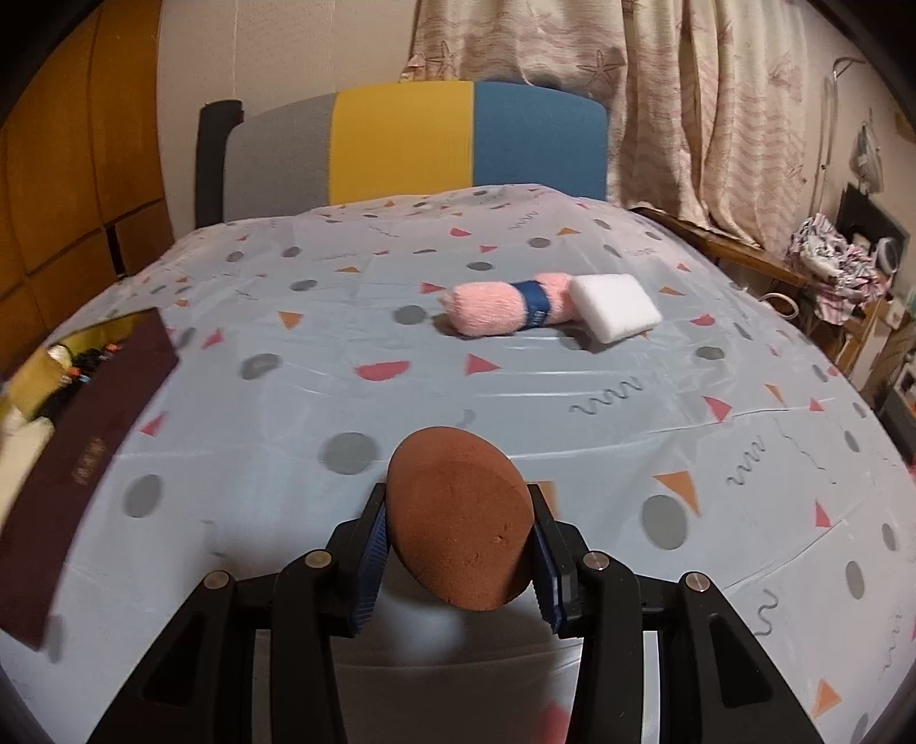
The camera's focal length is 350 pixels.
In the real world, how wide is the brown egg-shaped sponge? 4.1 centimeters
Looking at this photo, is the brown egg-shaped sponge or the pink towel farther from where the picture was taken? the pink towel
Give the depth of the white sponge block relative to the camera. 25.3 centimeters
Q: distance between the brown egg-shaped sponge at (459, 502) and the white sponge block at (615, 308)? 22.7 centimeters
